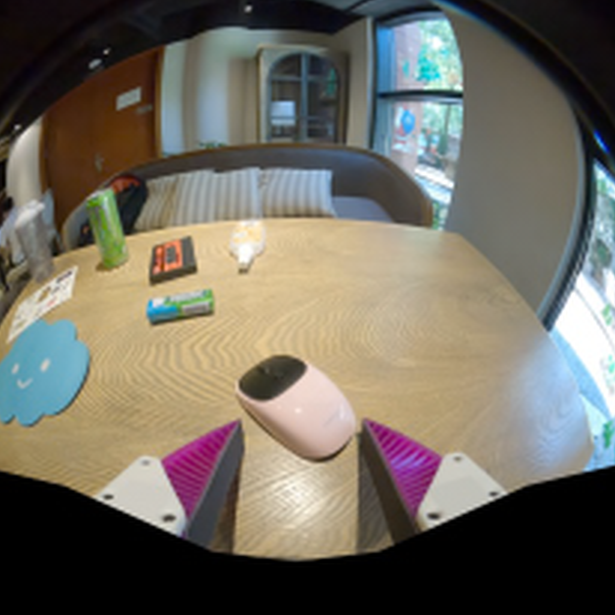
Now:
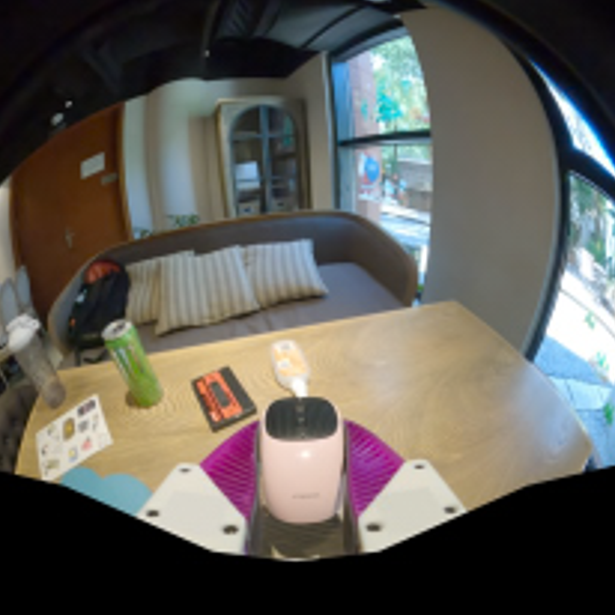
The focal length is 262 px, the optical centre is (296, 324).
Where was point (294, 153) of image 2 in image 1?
[335, 100]
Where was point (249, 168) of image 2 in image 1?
[285, 106]
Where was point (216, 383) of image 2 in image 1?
[172, 247]
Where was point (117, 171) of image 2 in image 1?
[153, 103]
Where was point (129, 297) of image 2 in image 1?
[144, 207]
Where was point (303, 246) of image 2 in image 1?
[320, 175]
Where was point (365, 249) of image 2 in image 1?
[385, 187]
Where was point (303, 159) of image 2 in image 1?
[341, 105]
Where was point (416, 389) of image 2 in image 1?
[378, 282]
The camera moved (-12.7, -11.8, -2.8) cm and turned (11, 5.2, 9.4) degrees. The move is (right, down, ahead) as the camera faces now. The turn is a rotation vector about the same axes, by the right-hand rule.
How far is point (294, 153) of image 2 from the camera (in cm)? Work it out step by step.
Same point in image 1: (335, 100)
Lens distortion: too large to triangulate
Estimated depth ≈ 219.6 cm
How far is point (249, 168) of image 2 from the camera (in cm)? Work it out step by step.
Same point in image 1: (285, 106)
Lens distortion: too large to triangulate
Estimated depth ≈ 206.7 cm
